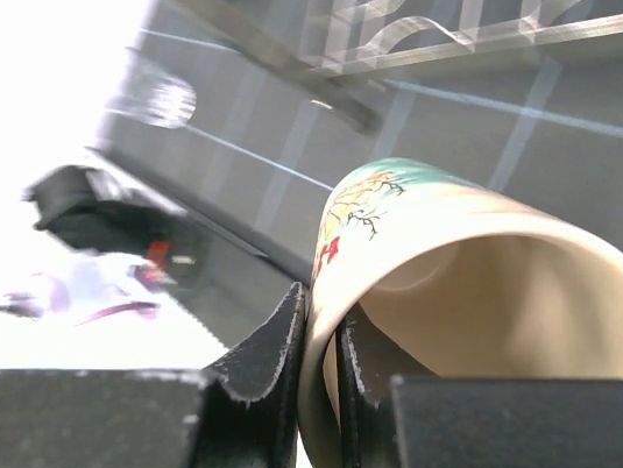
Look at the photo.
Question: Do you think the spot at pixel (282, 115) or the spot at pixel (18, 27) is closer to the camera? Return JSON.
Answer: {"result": "spot at pixel (282, 115)"}

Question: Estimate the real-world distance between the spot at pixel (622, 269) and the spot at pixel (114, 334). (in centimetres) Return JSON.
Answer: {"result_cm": 64.7}

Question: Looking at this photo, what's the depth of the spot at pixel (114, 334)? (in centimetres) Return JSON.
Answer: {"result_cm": 63.1}

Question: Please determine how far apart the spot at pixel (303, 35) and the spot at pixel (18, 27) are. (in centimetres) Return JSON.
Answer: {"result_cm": 45.8}

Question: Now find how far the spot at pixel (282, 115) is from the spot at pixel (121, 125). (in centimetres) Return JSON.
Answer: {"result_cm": 35.6}

